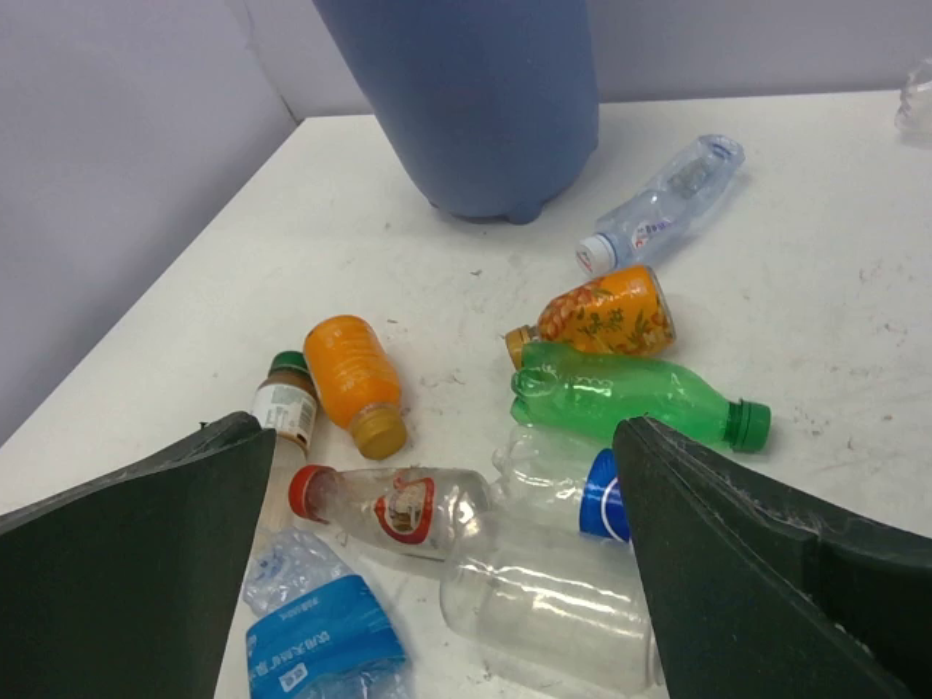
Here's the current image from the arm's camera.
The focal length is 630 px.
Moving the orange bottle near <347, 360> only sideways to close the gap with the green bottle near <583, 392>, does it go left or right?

Right

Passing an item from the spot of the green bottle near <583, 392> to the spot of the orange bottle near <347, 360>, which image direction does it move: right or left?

Left

